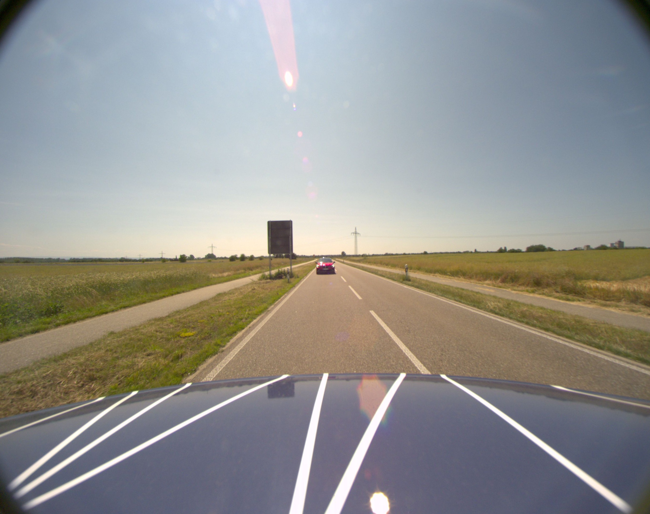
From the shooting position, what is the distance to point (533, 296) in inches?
436

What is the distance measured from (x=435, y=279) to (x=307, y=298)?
14.0m

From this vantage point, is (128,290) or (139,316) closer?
(139,316)

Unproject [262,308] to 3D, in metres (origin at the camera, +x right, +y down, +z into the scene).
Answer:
(-2.17, 1.68, 7.78)

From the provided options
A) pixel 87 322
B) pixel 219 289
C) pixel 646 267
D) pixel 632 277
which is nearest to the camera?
pixel 87 322

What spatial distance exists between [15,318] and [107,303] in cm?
321

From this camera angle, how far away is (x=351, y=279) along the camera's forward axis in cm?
1741

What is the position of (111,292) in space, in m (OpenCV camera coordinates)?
(-10.32, 1.59, 10.96)

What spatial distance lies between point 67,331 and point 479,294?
15.7 meters

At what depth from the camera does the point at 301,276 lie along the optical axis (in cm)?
1990

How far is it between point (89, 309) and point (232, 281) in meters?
11.5

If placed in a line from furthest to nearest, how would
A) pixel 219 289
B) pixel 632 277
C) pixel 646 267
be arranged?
pixel 646 267 → pixel 632 277 → pixel 219 289

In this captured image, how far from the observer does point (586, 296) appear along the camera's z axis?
10.1m

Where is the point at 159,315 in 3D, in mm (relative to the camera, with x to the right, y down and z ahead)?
(-6215, 2058, 8487)

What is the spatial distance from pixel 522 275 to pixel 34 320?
22.9m

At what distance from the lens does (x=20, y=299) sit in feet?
25.2

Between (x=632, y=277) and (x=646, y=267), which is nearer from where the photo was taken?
(x=632, y=277)

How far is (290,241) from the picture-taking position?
20.7 metres

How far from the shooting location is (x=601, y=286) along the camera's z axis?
10.2 meters

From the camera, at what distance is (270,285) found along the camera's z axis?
14514 mm

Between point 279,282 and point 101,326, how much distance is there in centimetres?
1010

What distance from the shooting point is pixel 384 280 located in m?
16.4

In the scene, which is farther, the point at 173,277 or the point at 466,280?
the point at 466,280
